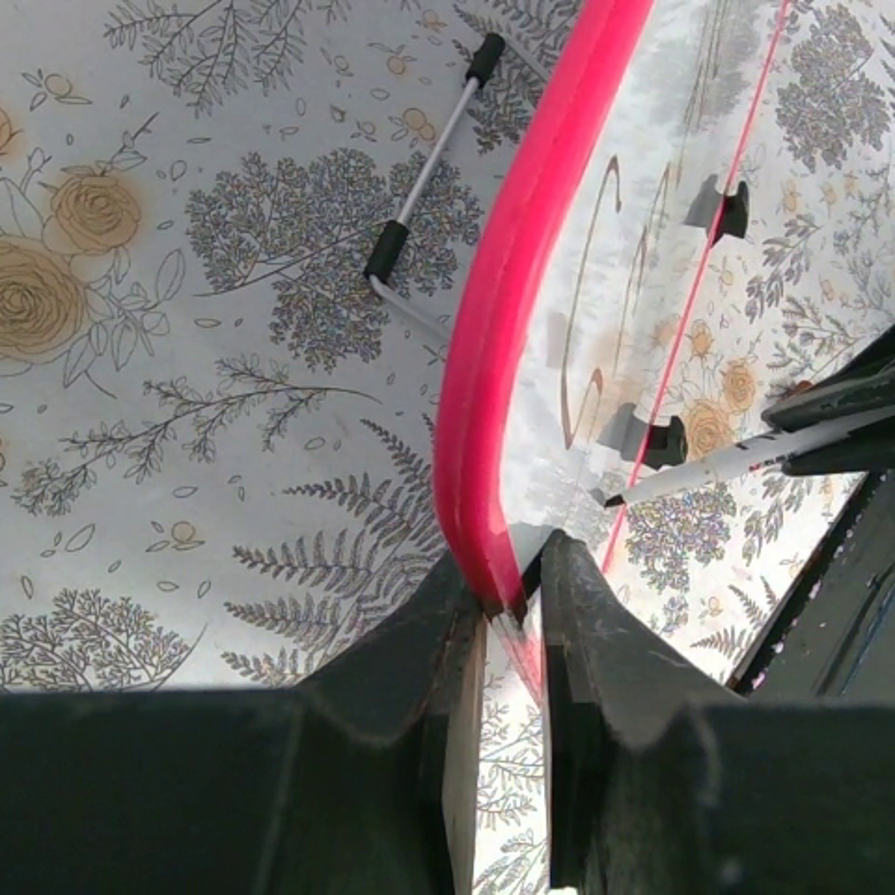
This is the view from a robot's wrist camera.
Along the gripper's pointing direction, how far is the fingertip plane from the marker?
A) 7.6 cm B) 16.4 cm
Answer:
A)
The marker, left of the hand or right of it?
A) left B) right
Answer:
B)
